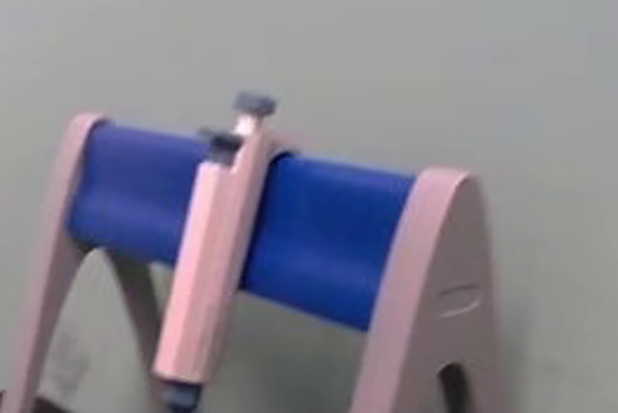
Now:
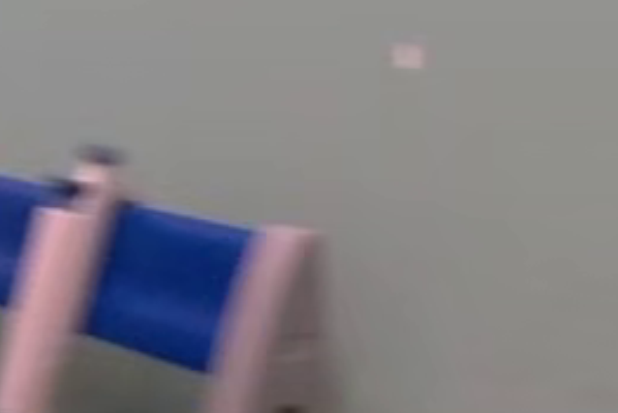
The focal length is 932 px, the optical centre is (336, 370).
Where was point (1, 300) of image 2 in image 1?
[171, 260]
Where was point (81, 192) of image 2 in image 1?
[235, 145]
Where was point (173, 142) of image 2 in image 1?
[341, 89]
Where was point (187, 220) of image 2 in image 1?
[342, 167]
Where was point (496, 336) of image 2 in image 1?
out of view
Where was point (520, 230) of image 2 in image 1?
out of view
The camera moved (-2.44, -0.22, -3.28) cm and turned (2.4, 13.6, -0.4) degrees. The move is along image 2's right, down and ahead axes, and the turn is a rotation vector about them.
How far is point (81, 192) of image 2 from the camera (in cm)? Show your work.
Same point in image 1: (235, 145)
Lens distortion: small
Corrected for the turn = (235, 145) rotated by (-2.4, -13.6, 0.4) degrees = (4, 173)
Disparity in x = 4 - 81 = -77 px
Pixels from centre = 4 - 336 = -332 px
Depth = (focal length * move right - pixels from centre * move ahead) / disparity = (932 * (-2.44) - (-332) * (-3.28)) / (-77) = (-2274.08 - 1088.96) / (-77) = -3363.04 / (-77) = 43.7 cm
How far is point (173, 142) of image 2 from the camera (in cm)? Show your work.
Same point in image 1: (341, 89)
Lens distortion: small
Corrected for the turn = (341, 89) rotated by (-2.4, -13.6, 0.4) degrees = (119, 124)
Disparity in x = 119 - 173 = -54 px
Pixels from centre = 119 - 336 = -217 px
Depth = (focal length * move right - pixels from centre * move ahead) / disparity = (932 * (-2.44) - (-217) * (-3.28)) / (-54) = (-2274.08 - 711.76) / (-54) = -2985.84 / (-54) = 55.3 cm
